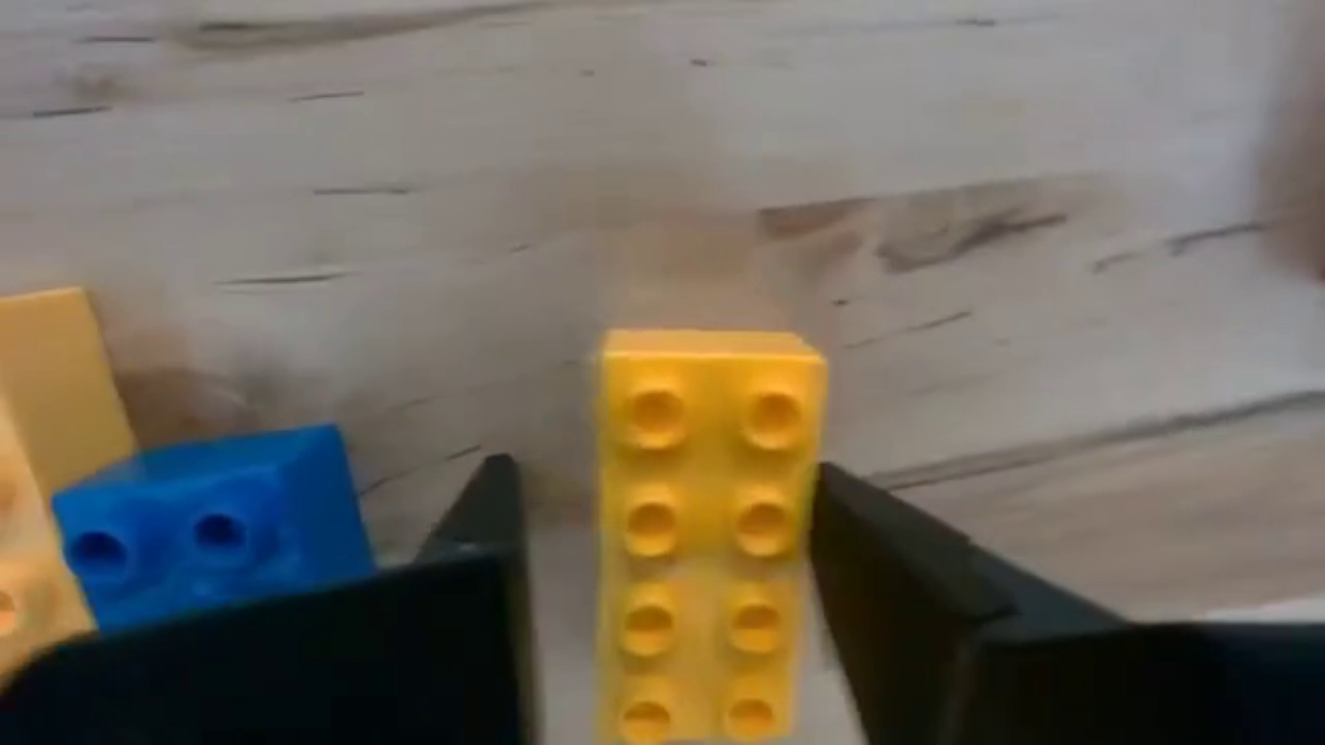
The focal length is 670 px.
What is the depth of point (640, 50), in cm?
9.9
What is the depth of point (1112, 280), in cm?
11.6
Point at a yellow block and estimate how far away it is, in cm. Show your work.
Pixel: (711, 394)
Endpoints: (601, 537), (804, 537)
Apparent size = 804 - 601 = 203 px
Actual size ≈ 3.0 cm
Depth = focal length × actual size / apparent size = 670 × 3.0 / 203 = 9.9 cm
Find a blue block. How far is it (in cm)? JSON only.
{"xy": [214, 524], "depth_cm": 8.6}
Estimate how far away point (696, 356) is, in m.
0.092
